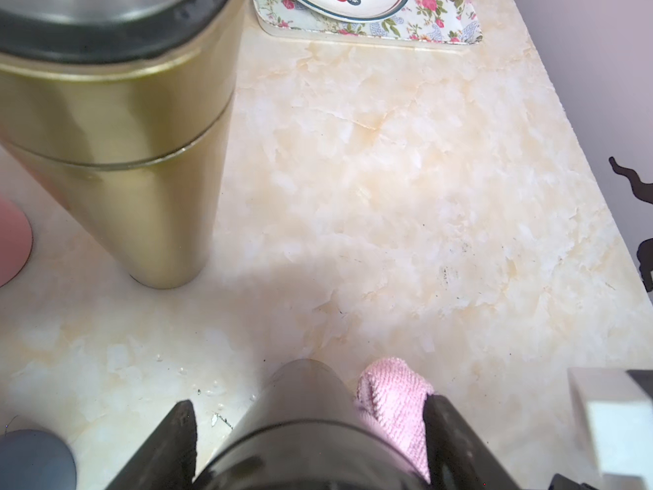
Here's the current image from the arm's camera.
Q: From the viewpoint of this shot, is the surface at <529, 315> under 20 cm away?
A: No
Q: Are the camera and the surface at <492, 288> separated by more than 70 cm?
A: No
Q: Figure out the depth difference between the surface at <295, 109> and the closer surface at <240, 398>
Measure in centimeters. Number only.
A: 7.7
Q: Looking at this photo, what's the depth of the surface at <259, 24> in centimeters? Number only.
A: 32.8
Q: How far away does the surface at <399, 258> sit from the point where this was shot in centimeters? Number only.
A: 32.7
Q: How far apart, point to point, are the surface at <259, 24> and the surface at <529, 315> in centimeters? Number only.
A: 40.2
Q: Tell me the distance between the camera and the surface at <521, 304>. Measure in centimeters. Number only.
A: 37.2
